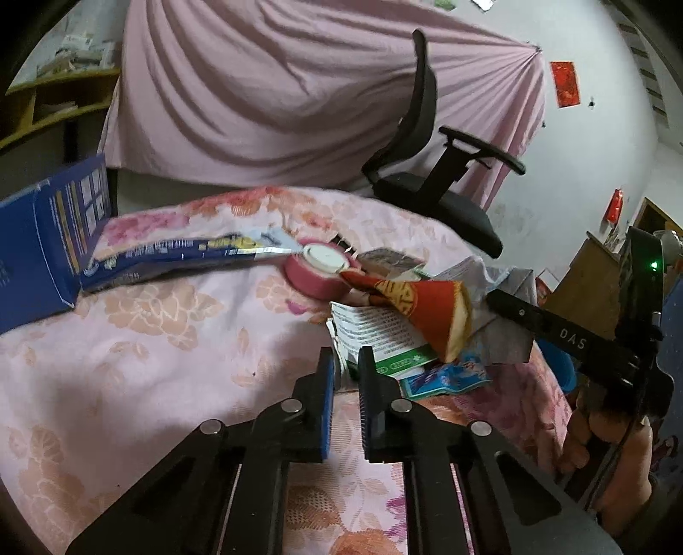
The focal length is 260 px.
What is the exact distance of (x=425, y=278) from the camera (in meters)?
0.255

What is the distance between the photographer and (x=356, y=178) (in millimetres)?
1028

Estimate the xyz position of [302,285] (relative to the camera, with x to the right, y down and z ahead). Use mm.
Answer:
(-28, -2, 186)

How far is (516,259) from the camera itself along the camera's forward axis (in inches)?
65.57

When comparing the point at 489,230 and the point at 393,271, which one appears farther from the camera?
the point at 489,230

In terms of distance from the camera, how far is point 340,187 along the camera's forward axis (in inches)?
41.03

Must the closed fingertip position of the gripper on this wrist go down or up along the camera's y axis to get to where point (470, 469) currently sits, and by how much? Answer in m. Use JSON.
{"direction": "down", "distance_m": 0.017}

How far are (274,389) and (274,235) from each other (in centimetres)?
12.2

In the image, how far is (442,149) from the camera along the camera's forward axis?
100.3 cm

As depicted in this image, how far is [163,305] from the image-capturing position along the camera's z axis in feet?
0.439

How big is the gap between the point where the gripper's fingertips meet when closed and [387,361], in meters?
0.027

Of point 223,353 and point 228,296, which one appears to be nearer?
point 223,353

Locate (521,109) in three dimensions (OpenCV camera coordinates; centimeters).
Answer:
(87.6, -87.2, 82.6)

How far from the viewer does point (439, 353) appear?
0.146 m

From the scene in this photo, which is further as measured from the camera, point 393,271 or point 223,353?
point 393,271

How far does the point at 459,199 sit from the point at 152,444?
96.9 centimetres

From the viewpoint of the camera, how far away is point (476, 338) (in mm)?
180

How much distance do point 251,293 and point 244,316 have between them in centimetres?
2.0

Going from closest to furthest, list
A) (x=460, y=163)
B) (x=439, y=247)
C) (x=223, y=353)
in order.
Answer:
(x=223, y=353)
(x=439, y=247)
(x=460, y=163)

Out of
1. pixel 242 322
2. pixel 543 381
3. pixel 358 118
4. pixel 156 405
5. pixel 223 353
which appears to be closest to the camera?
pixel 156 405

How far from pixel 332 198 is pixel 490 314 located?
238mm

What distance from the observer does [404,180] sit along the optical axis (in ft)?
2.492

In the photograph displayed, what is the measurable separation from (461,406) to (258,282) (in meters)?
0.161

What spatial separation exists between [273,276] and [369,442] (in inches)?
5.65

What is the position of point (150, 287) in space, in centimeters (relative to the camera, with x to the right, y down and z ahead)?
(-12.7, -0.1, 13.9)

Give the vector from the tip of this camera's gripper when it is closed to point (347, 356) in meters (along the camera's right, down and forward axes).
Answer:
(0.003, -0.001, -0.004)

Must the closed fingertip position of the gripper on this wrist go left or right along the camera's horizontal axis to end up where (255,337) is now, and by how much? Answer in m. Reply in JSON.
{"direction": "left", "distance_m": 0.050}
